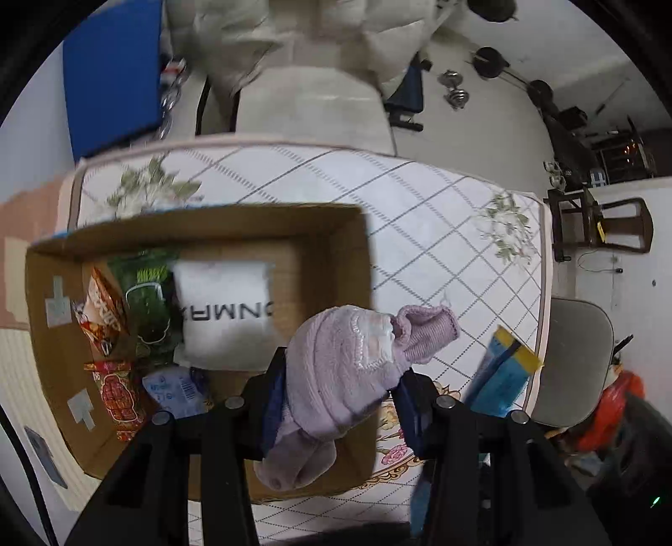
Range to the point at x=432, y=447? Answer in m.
0.061 m
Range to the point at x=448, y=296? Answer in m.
0.335 m
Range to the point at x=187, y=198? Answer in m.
0.237 m
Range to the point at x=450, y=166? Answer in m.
1.153 m
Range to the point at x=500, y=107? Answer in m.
1.296 m
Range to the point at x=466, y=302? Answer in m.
0.346 m
